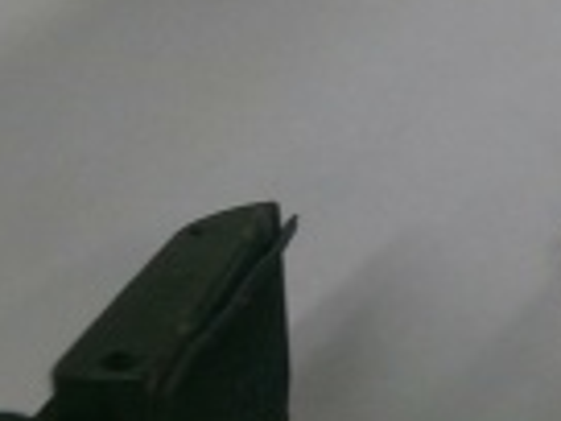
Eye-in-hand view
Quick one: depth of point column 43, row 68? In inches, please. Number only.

6

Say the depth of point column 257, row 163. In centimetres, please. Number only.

13

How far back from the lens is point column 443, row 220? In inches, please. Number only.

5

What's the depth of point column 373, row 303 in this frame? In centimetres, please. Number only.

12

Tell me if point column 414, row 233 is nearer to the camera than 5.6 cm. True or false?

false

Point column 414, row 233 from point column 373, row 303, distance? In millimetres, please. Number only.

12

